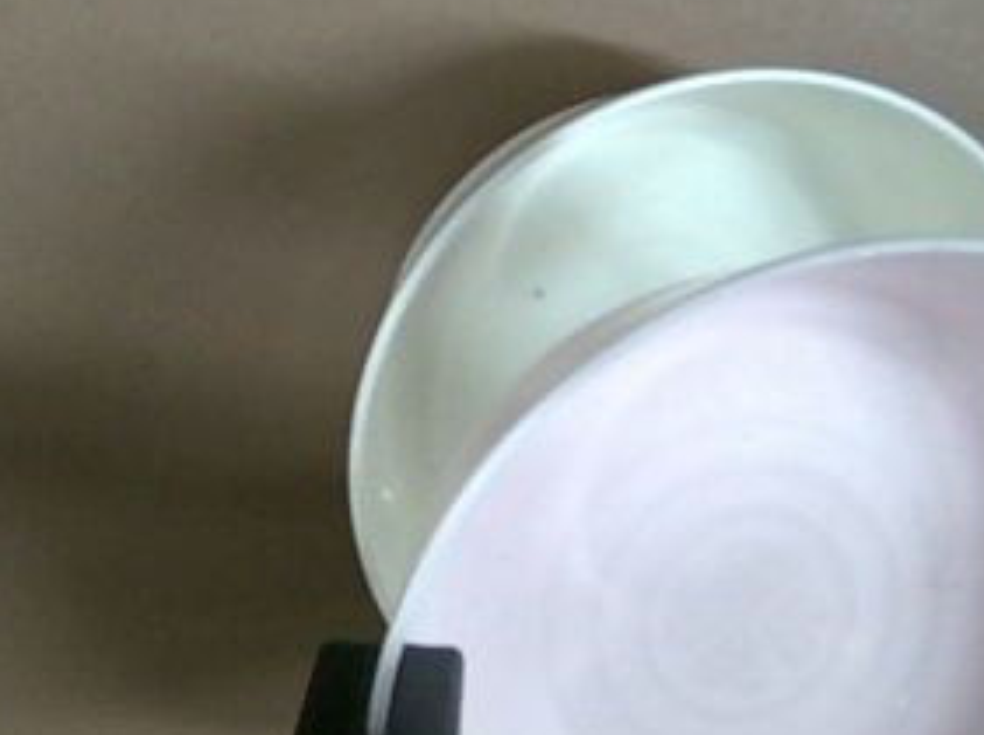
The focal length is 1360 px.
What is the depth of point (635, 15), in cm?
22.7
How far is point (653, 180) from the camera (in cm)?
22.5
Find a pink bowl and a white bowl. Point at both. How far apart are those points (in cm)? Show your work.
Pink bowl: at (919, 642), depth: about 19.4 cm
White bowl: at (639, 236), depth: about 22.5 cm
Gap across the image: about 6.9 cm
Depth gap = 22.5 - 19.4 = 3.1 cm
Straight-line distance = sqrt(gap across the image^2 + depth gap^2) = sqrt(6.9^2 + 3.1^2) = 7.6 cm
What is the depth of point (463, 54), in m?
0.225
